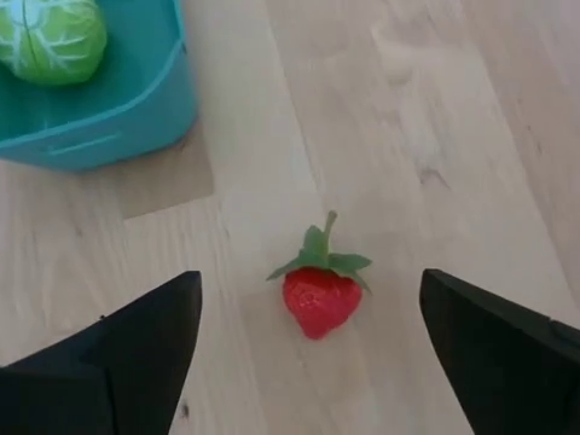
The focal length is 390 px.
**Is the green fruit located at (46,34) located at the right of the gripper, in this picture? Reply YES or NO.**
NO

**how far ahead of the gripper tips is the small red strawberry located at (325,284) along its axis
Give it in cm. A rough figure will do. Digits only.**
3

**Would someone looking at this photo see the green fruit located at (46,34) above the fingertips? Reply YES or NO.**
YES

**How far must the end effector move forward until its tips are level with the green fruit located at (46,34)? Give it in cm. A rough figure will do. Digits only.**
8

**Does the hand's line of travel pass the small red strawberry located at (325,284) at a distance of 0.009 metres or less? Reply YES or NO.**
NO

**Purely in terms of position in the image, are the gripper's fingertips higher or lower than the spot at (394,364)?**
higher

